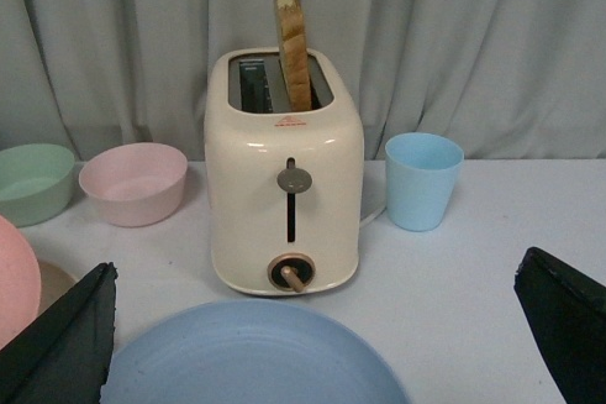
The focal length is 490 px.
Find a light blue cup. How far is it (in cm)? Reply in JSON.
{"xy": [420, 173], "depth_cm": 46.3}
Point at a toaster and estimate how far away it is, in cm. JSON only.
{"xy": [285, 168], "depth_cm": 35.5}
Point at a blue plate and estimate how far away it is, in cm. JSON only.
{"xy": [233, 372], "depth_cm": 36.2}
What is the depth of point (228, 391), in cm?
35.0
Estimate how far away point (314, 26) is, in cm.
51.3
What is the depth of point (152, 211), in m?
0.513
